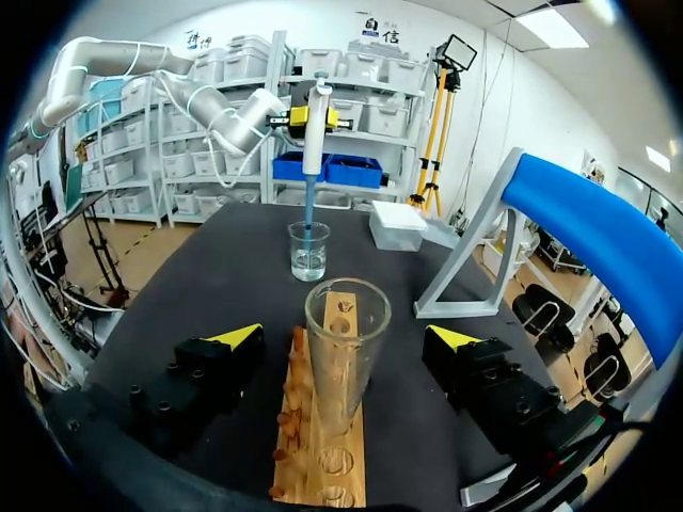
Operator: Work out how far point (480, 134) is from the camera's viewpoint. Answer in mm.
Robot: That's 1937mm.
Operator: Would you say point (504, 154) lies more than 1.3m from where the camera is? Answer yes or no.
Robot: Yes.
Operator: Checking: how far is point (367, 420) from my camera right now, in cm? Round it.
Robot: Around 18cm.
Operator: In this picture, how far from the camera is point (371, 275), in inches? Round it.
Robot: It's 16in away.
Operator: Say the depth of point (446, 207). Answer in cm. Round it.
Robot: Maybe 239cm.
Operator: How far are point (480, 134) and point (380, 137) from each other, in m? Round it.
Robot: 1.39m or so.
